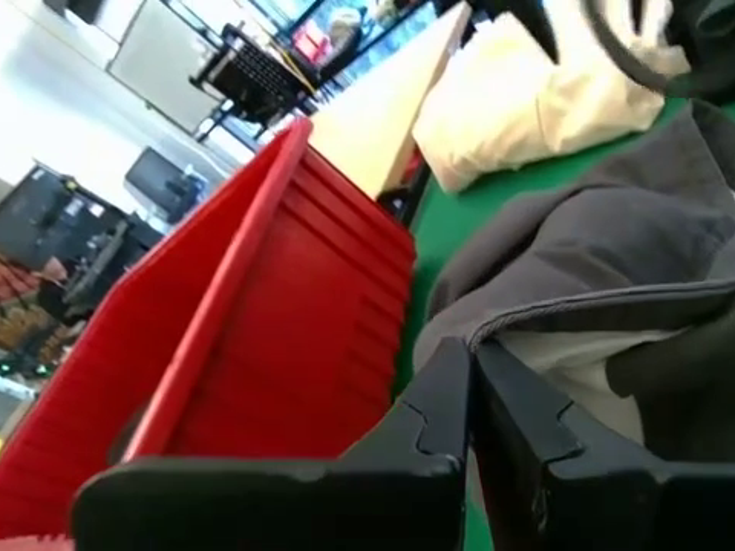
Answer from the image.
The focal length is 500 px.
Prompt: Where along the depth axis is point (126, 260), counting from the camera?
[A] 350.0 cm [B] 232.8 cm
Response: A

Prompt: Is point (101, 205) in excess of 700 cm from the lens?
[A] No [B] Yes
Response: A

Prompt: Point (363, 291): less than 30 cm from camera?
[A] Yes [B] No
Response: B

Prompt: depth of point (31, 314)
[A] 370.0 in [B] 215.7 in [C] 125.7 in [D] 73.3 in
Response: C

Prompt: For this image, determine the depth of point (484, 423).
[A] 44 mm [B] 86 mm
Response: B

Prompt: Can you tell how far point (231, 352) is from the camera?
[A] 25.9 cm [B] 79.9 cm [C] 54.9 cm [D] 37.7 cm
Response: D

